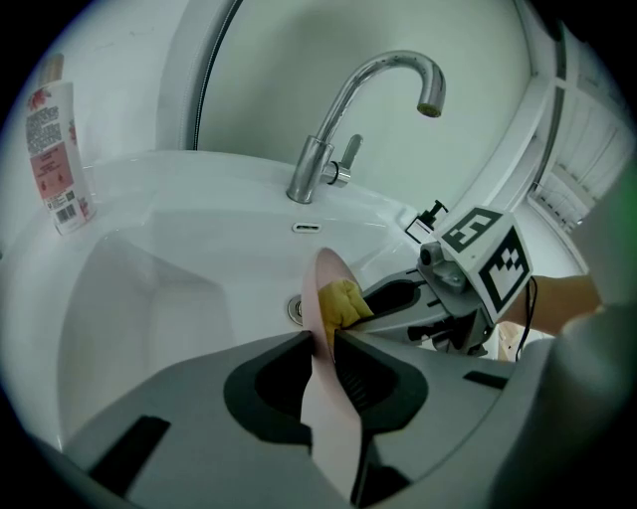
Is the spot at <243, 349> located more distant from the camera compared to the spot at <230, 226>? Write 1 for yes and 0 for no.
0
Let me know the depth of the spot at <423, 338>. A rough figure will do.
11 cm
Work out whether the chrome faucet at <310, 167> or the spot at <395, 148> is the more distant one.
the spot at <395, 148>
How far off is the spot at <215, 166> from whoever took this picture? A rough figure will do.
19 cm
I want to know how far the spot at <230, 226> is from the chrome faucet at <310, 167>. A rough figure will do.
15 cm
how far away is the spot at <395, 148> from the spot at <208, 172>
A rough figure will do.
56 cm
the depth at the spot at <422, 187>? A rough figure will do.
62 cm
